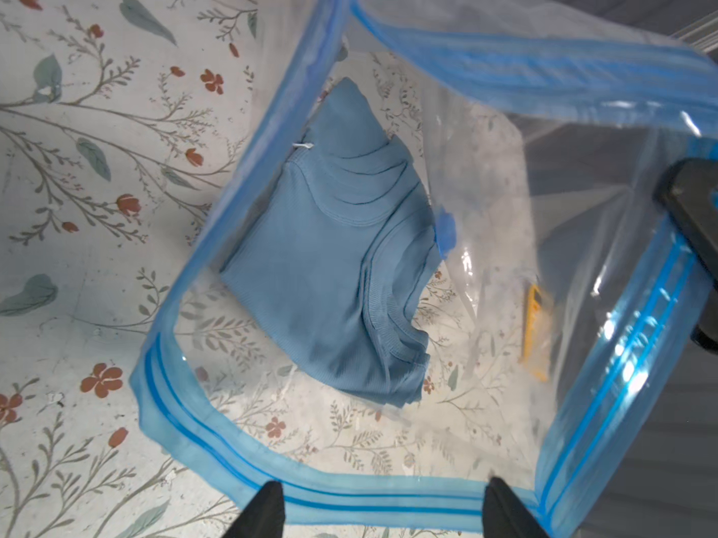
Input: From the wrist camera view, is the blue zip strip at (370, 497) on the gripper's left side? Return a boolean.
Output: true
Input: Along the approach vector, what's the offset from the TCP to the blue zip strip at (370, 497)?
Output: 0.129 meters
